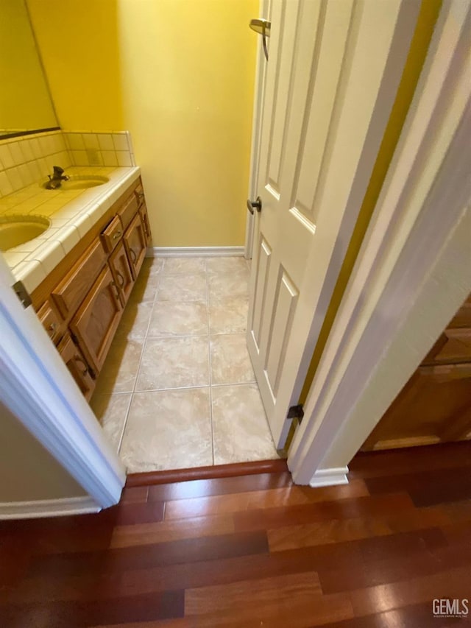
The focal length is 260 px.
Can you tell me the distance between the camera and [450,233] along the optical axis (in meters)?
0.45

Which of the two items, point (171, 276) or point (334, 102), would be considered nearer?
point (334, 102)

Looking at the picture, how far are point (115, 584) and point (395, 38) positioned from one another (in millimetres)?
1515

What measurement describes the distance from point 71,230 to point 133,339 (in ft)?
2.91

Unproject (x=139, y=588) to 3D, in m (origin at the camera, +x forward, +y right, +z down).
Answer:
(0.87, -0.32, 0.90)

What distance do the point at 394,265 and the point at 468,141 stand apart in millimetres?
193

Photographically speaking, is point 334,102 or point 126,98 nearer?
point 334,102

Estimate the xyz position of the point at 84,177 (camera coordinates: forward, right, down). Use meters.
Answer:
(1.95, -1.12, -1.01)

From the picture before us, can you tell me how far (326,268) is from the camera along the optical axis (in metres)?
0.61

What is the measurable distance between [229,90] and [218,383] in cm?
214

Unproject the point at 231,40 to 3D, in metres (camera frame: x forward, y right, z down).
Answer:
(1.83, -0.03, -1.89)

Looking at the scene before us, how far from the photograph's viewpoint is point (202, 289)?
225cm

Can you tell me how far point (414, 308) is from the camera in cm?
57

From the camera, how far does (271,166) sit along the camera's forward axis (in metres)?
0.97

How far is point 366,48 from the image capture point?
433mm

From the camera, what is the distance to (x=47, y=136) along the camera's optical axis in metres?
1.83

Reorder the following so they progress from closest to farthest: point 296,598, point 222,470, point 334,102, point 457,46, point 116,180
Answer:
point 457,46 → point 334,102 → point 296,598 → point 222,470 → point 116,180

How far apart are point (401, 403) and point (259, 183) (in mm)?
1039

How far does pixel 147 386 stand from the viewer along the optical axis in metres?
1.47

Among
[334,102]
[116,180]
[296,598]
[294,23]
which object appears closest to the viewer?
[334,102]

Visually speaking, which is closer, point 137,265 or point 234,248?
point 137,265

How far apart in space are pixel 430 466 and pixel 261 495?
0.79 meters

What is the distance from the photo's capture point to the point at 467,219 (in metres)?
0.44
